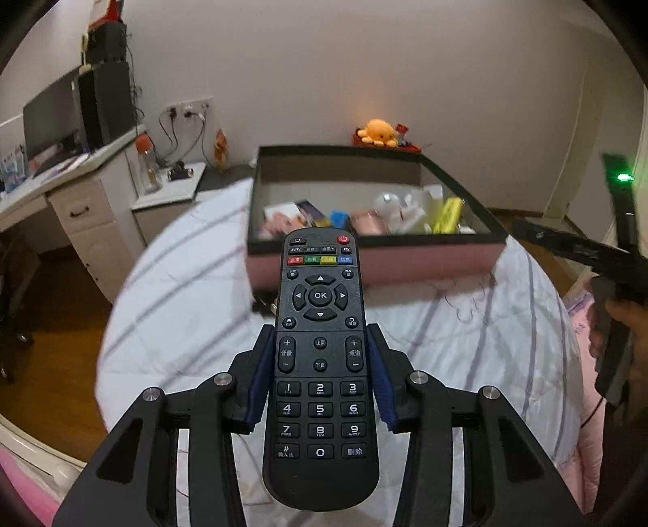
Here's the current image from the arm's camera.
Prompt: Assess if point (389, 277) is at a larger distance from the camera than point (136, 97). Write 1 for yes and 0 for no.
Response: 0

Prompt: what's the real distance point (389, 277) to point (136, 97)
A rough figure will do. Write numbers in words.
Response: One thousand four hundred millimetres

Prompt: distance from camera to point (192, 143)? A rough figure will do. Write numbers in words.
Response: One thousand fifty-one millimetres

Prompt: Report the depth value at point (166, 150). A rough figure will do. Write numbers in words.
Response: One thousand twenty-eight millimetres

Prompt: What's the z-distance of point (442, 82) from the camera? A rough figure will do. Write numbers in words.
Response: One thousand fifty-six millimetres

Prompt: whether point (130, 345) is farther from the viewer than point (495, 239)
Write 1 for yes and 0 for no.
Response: 0

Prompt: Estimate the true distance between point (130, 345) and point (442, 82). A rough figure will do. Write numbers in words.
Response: One thousand seven hundred thirty-six millimetres

